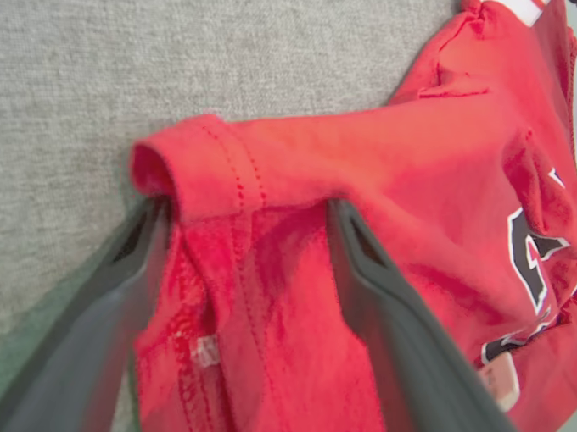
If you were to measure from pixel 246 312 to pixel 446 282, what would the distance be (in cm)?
7.8

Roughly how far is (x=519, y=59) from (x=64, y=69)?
0.721 feet

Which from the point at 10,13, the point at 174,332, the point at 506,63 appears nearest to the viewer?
the point at 10,13

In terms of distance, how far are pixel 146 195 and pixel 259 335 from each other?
4.7 cm

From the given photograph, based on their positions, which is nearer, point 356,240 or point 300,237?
point 356,240

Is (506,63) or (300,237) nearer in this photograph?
(300,237)

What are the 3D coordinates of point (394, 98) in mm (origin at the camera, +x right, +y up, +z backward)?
(40, 45, -161)

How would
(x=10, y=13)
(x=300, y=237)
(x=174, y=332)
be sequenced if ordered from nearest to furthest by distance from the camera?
(x=10, y=13) < (x=174, y=332) < (x=300, y=237)

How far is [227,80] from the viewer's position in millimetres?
110

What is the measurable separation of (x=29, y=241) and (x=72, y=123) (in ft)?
0.087

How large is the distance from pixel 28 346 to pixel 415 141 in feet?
0.396

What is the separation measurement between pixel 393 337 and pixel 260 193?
0.133 feet

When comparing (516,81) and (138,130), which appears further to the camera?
(516,81)

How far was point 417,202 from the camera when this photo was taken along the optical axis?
14.0 cm

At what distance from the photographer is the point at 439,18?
0.195 meters

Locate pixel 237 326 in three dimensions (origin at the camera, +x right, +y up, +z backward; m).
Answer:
(-0.013, -0.028, -0.106)

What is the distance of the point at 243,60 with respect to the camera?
114mm

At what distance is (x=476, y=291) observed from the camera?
161 millimetres

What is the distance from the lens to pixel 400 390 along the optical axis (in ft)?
0.229

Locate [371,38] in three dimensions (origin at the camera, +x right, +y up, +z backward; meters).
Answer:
(0.031, 0.067, -0.157)

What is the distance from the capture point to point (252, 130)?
0.100 meters

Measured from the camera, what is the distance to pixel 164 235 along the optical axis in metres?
0.090

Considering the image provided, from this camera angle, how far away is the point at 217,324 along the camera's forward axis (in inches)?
4.04
